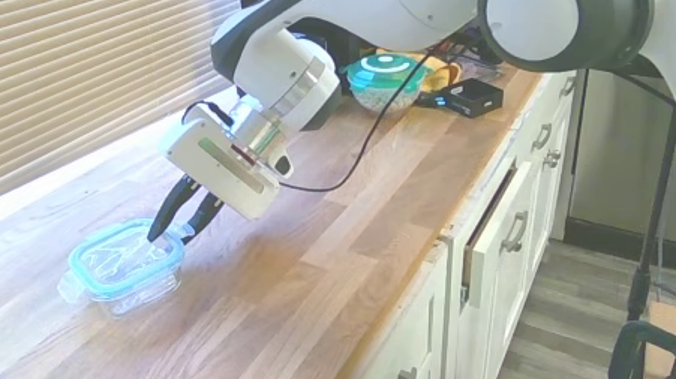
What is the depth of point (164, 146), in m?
0.765
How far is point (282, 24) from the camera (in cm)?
67.0
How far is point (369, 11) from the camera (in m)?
0.592
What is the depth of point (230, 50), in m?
0.709
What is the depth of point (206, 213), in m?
0.834
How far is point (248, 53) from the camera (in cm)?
71.0
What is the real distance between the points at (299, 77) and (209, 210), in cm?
24.6
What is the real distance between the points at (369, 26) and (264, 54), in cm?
16.2
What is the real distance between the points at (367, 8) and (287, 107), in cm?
19.7
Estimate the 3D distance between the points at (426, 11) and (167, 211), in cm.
45.4
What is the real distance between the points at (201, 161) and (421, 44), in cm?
35.2
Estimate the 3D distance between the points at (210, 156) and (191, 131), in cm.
5.0
